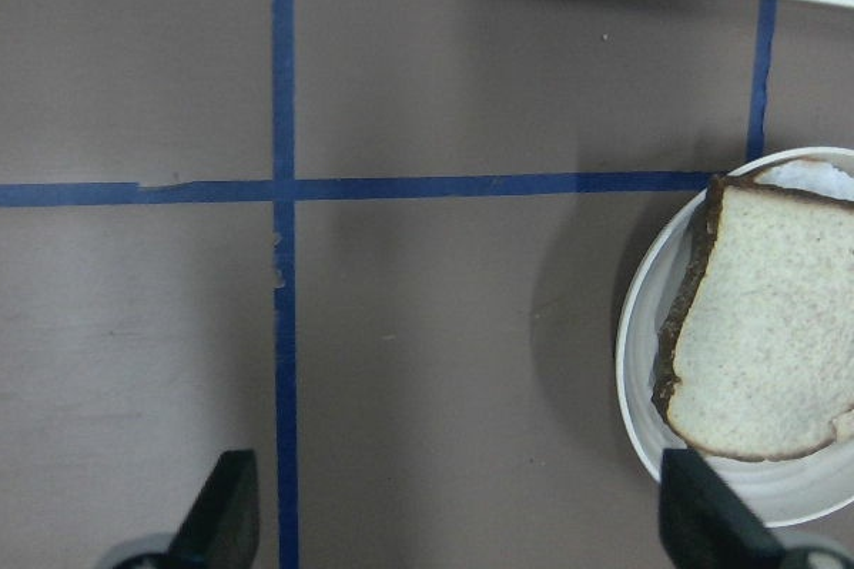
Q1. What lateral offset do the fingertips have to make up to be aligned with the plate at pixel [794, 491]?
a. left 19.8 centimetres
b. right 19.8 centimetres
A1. b.

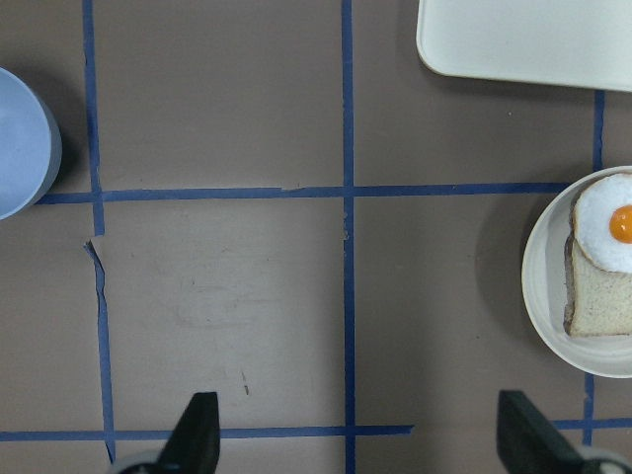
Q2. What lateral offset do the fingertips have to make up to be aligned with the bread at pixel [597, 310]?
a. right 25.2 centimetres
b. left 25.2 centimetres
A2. a.

